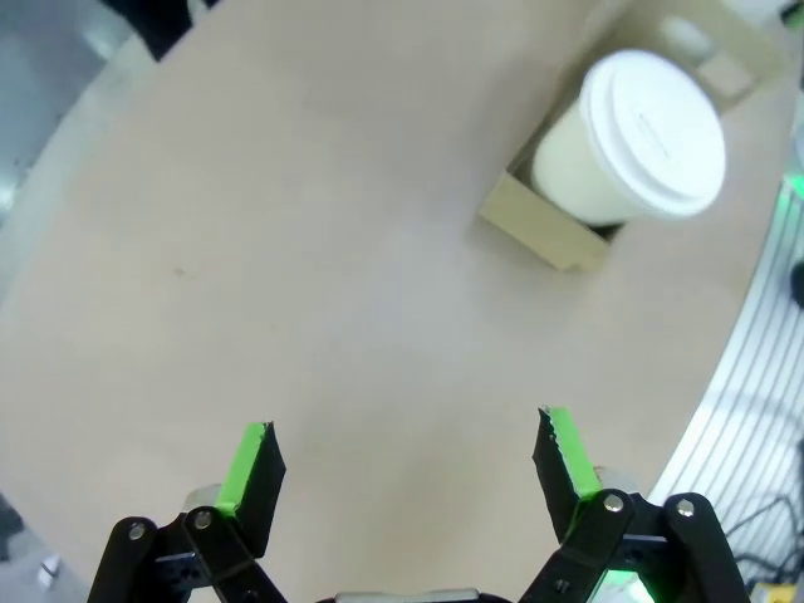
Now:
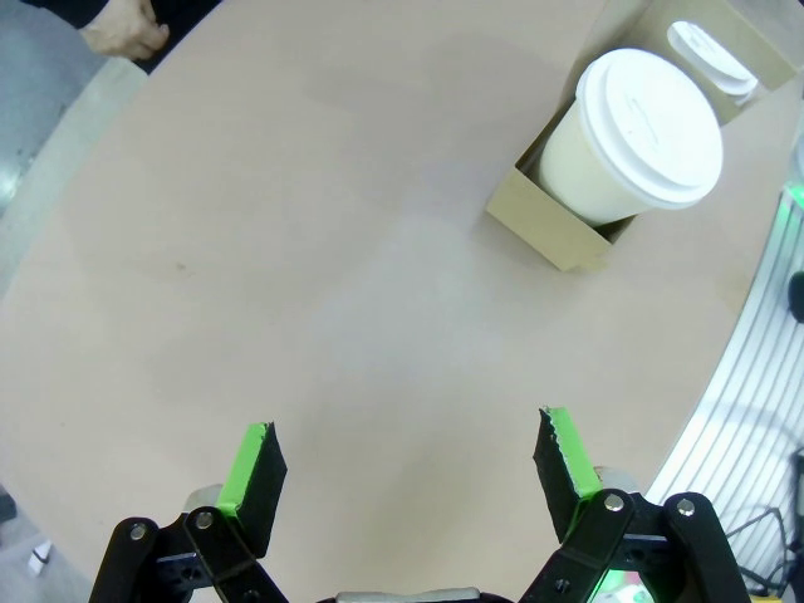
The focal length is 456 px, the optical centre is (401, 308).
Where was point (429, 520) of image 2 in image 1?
[439, 519]
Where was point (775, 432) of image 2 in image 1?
[782, 420]
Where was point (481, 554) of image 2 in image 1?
[493, 551]
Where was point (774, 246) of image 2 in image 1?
[775, 235]
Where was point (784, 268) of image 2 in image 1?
[785, 258]
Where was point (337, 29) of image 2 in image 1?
[333, 30]
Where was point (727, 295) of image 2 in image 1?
[730, 286]
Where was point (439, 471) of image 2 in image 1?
[448, 470]
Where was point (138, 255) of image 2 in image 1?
[141, 263]
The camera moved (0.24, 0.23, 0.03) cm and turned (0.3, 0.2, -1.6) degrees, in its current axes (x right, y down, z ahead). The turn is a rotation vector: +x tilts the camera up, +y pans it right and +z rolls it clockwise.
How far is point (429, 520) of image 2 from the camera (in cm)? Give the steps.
In image 1: (439, 519)
Lens distortion: too large to triangulate
Depth ≈ 33.6 cm
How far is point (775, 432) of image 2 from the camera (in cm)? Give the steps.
In image 1: (782, 420)
Lens distortion: too large to triangulate
Depth ≈ 48.4 cm
